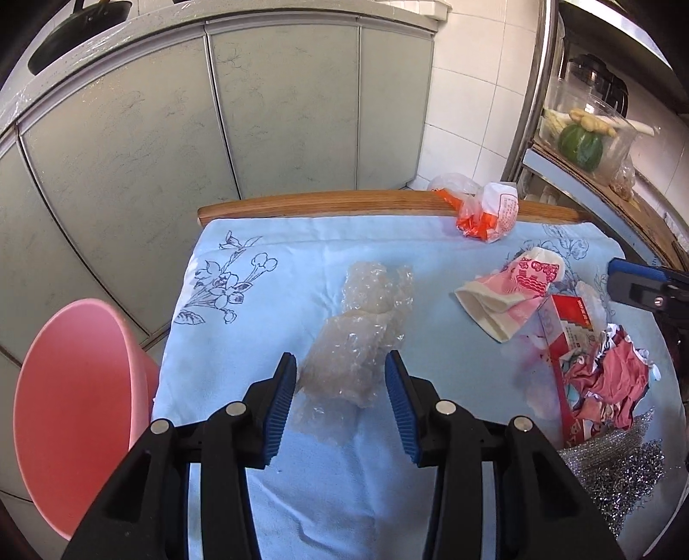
Q1. Compute the norm of the vector from point (405, 415) to point (491, 264). Report lengths in centimeters. Leave out the unit.
A1. 17

Q2. How far apart are point (135, 212) and point (424, 126) in real space, point to point in centimeters? Leave out the unit.
A2. 103

Q3. Relative to the camera, is point (187, 164) nearer than point (405, 415)? Reply YES or NO.
A3. NO.

Q4. Please tell me the depth of point (424, 126) as seen from the camera. Report lengths in centimeters. Leave out the unit.
A4. 88

Q5. Depth to point (466, 258), please. Report lengths in centimeters. Leave out the unit.
A5. 20

Q6. Determine whether point (491, 264) is positioned farther from the camera than point (135, 212). Reply YES or NO.
A6. NO.

Q7. depth of point (388, 285)
Report lengths in centimeters. Leave out the unit.
A7. 16

